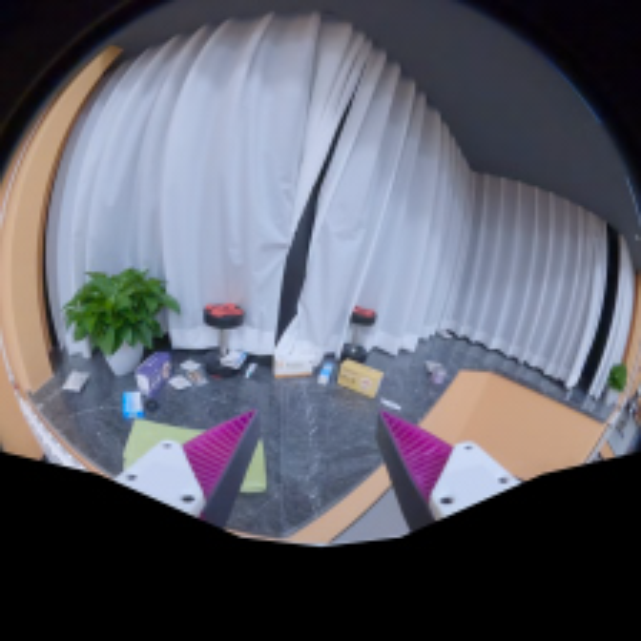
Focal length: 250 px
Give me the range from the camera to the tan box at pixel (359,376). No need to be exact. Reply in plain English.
From where the picture was taken, the tan box at pixel (359,376) is about 40in away.

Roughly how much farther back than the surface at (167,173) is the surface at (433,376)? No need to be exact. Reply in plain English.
Relative to the surface at (167,173), the surface at (433,376) is further back by 24in.

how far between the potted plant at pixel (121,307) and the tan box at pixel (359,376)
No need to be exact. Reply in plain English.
Straight-line distance, the potted plant at pixel (121,307) to the tan box at pixel (359,376): 36in.

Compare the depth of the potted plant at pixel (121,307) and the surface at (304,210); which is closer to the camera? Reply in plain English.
Comparing the potted plant at pixel (121,307) with the surface at (304,210), the nearer to the camera is the potted plant at pixel (121,307).

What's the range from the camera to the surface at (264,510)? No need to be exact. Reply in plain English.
The z-distance from the camera to the surface at (264,510) is 17in.

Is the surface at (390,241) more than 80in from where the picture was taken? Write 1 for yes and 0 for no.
0

